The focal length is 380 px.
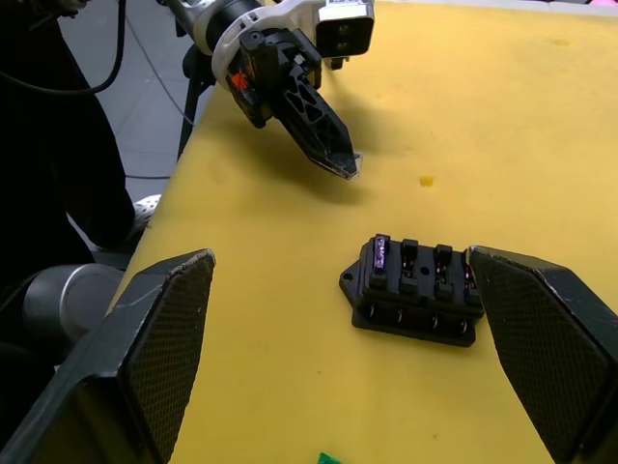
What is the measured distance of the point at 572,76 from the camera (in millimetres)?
377

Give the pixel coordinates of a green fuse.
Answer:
[327, 458]

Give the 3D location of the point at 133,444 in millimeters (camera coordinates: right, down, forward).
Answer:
(-30, 37, 62)

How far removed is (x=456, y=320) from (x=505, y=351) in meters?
0.106

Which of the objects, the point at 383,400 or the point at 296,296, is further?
the point at 296,296

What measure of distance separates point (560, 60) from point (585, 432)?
45.1cm

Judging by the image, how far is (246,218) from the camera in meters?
0.243

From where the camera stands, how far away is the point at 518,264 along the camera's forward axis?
8.2 centimetres

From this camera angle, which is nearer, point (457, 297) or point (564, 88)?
point (457, 297)

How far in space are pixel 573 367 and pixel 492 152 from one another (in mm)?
265

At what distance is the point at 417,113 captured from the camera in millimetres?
323

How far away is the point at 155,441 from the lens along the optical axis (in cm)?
6.4

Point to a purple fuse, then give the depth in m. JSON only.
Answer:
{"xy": [379, 253], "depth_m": 0.187}

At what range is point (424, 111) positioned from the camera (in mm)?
326

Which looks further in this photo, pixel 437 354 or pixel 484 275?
pixel 437 354

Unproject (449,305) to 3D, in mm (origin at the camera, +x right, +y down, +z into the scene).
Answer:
(66, 38, 181)

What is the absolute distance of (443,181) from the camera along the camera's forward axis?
27.2cm

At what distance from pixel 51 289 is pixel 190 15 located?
0.845 feet

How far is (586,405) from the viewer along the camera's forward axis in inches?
2.42
